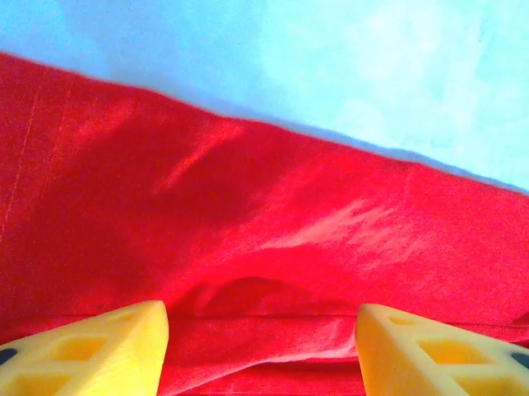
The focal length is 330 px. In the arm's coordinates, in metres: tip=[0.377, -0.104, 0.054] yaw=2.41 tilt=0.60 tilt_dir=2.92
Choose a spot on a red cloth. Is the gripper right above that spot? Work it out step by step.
Red cloth: pixel (263, 228)
Where the gripper would land: (214, 276)
Gap right in the image ≈ 0.019 m
Gap up in the image ≈ 0.017 m
Image right, in the arm's axes = (cos(yaw), sin(yaw)) = (cos(2.41), sin(2.41)) = (-0.744, 0.668)
Image up, in the arm's axes = (-sin(yaw), cos(yaw)) = (-0.668, -0.744)
Move = gap right × image right + gap up × image up = 0.019 × (-0.744, 0.668) + 0.017 × (-0.668, -0.744) = (-0.025, 0.000) m
Goal = tip + move = (0.377, -0.104) + (-0.025, 0.000) = (0.352, -0.104) m
Length of the move = √((-0.025)² + 0.000²) = 0.025 m
Lined up (within 0.02 m)? 0.025 ≥ 0.02, so no
